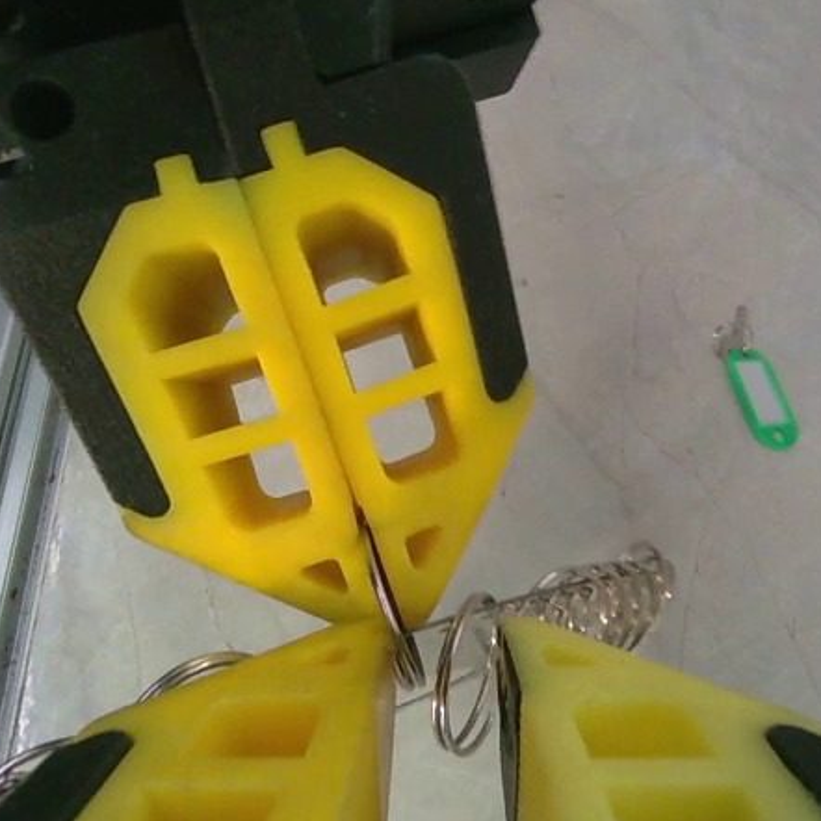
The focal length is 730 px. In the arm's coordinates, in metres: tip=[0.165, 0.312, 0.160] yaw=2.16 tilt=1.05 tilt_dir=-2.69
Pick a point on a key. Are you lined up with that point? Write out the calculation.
Key: at (760, 398)
Spot straight below the gripper: (339, 766)
Error right in the picture ≈ 0.167 m
Error up in the picture ≈ 0.140 m
Picture right, in the arm's axes = (cos(yaw), sin(yaw)) = (cos(2.16), sin(2.16)) = (-0.556, 0.831)
Picture up, in the arm's axes = (-sin(yaw), cos(yaw)) = (-0.831, -0.556)
Move = error right × picture right + error up × picture up = 0.167 × (-0.556, 0.831) + 0.140 × (-0.831, -0.556) = (-0.209, 0.061) m
New position = tip + move = (0.165, 0.312) + (-0.209, 0.061) = (-0.044, 0.373) m
Distance to move = √((-0.209)² + 0.061²) = 0.218 m
Lined up (within 0.02 m)? 0.218 ≥ 0.02, so no
